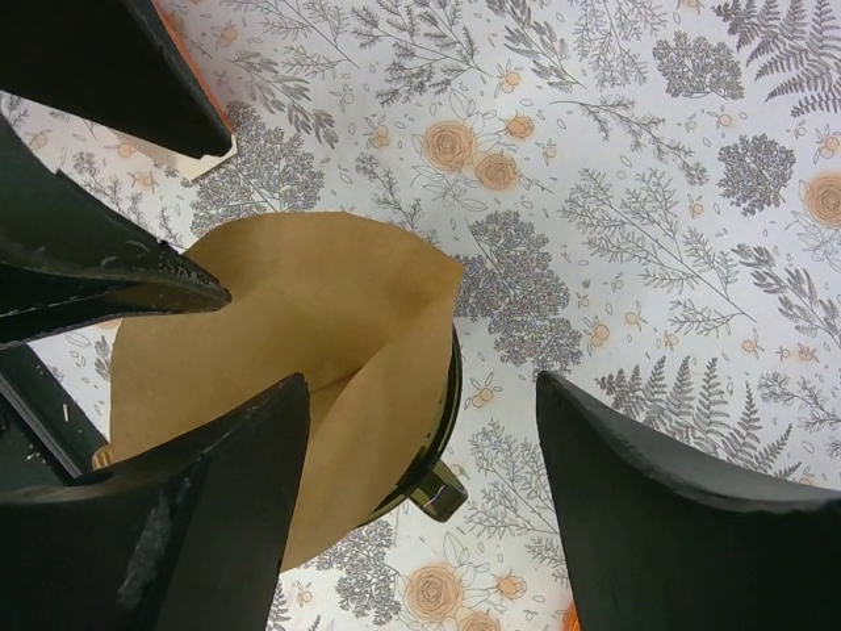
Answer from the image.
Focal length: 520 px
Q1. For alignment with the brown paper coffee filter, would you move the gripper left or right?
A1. left

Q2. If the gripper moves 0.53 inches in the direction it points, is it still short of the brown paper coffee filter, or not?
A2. yes

